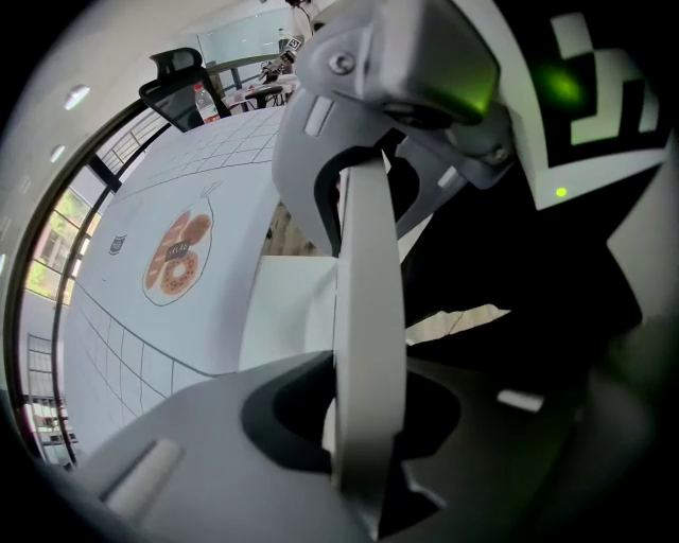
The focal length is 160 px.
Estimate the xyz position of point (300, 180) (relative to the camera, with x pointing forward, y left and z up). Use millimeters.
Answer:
(66, 19, 42)

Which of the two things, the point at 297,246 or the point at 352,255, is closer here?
the point at 352,255

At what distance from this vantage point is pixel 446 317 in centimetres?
85.7

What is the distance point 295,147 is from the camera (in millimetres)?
53

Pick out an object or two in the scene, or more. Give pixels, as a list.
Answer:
- white band (369, 277)

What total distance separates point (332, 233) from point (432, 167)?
66 mm

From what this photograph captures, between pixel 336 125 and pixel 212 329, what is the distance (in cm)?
18.5

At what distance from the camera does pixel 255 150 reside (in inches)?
9.28

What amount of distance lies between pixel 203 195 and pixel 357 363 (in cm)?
30.5

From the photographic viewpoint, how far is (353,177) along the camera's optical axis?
0.081 metres

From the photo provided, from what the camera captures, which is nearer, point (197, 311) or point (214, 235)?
point (197, 311)

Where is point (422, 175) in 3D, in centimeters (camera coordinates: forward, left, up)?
(6.8, -3.9, 4.8)

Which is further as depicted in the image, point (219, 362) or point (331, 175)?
point (219, 362)

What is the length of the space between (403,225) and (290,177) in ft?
0.247

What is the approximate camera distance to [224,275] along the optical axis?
0.147 meters

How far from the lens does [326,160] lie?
0.194ft

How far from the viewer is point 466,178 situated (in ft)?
0.217

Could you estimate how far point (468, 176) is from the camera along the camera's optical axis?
0.062m
